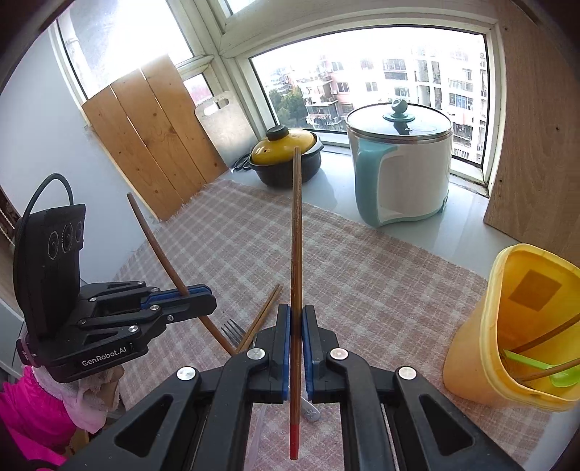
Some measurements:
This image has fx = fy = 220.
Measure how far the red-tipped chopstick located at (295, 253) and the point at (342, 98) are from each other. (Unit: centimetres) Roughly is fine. approx. 52 centimetres
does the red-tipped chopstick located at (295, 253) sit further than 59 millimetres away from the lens yes
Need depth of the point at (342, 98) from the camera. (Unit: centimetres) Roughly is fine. approx. 45 centimetres
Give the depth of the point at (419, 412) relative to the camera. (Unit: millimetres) approx. 45 millimetres
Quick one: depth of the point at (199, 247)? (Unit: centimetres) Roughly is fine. approx. 44 centimetres
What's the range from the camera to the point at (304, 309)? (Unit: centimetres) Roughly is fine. approx. 12 centimetres
